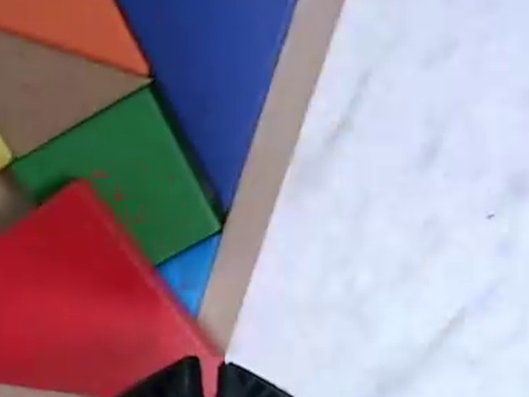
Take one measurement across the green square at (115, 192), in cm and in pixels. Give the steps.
True span ≈ 3.7 cm
Opposite edges: (78, 125), (156, 265)
Span in pixels = sqrt((156 - 78)^2 + (265 - 125)^2) = 160 px
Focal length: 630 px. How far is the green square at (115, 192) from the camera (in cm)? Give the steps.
Distance = focal length * true span / span in pixels = 630 * 3.7 / 160 = 14.6 cm
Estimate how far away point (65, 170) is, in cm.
14.5
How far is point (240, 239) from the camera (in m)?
0.152
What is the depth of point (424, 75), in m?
0.148
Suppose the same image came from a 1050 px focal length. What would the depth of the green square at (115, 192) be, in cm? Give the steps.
Distance = focal length * true span / span in pixels = 1050 * 3.7 / 160 = 24.3 cm
